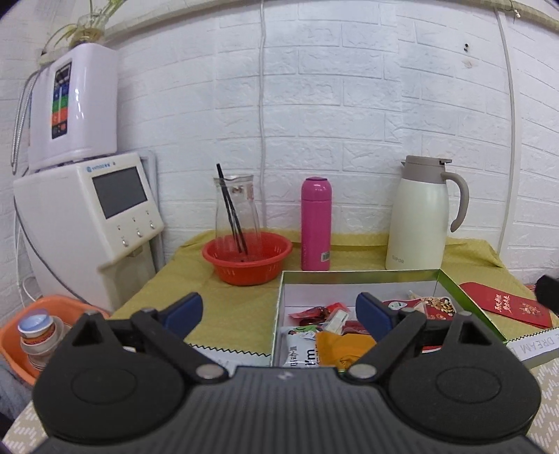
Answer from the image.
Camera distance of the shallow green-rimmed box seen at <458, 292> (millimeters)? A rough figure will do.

about 336 millimetres

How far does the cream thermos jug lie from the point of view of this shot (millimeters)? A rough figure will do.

about 472 millimetres

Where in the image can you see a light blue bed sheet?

no light blue bed sheet in this image

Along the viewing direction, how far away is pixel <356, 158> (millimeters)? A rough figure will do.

about 561 millimetres

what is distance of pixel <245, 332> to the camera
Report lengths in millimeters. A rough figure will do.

about 367 millimetres

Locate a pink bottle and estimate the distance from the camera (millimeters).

<316, 224>, 527 millimetres

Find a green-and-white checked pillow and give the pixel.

no green-and-white checked pillow in view

